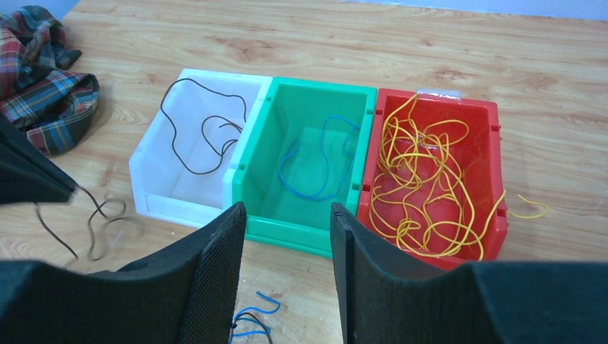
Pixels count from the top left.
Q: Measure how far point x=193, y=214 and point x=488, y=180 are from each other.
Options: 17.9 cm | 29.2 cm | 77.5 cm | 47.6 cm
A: 29.2 cm
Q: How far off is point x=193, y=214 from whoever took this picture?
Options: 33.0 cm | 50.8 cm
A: 33.0 cm
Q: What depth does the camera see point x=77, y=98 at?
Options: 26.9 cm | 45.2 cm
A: 45.2 cm
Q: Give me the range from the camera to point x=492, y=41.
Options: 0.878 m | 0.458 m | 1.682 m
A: 0.458 m
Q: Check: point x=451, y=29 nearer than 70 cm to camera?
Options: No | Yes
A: Yes
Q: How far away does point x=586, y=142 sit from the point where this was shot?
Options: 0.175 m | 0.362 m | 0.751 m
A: 0.362 m
